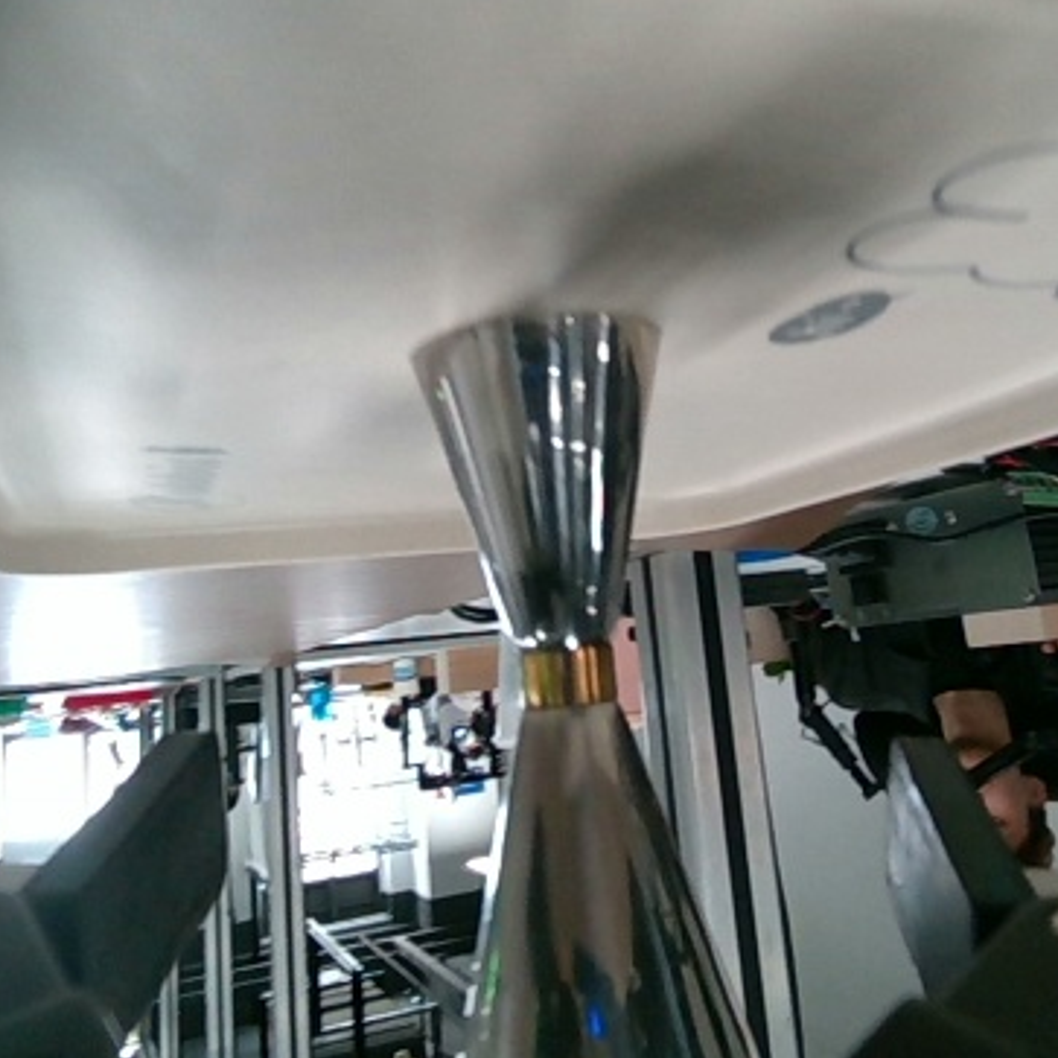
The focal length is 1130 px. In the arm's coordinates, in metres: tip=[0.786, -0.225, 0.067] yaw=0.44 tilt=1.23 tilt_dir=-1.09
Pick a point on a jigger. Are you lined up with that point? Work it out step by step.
Jigger: at (596, 960)
Going straight down, the gripper lands at: (542, 675)
Error right in the image ≈ 0.004 m
Error up in the image ≈ 0.017 m (as if seen from straight overhead; perspective puts the point's pixel below the landing spot)
Image right, in the arm's axes = (cos(yaw), sin(yaw)) = (cos(0.44), sin(0.44)) = (0.905, 0.426)
Image up, in the arm's axes = (-sin(yaw), cos(yaw)) = (-0.426, 0.905)
Move = error right × image right + error up × image up = 0.004 × (0.905, 0.426) + 0.017 × (-0.426, 0.905) = (-0.004, 0.017) m
New position = tip + move = (0.786, -0.225) + (-0.004, 0.017) = (0.782, -0.208) m
Length of the move = √((-0.004)² + 0.017²) = 0.017 m
Lined up (within 0.02 m)? 0.017 < 0.02, so yes
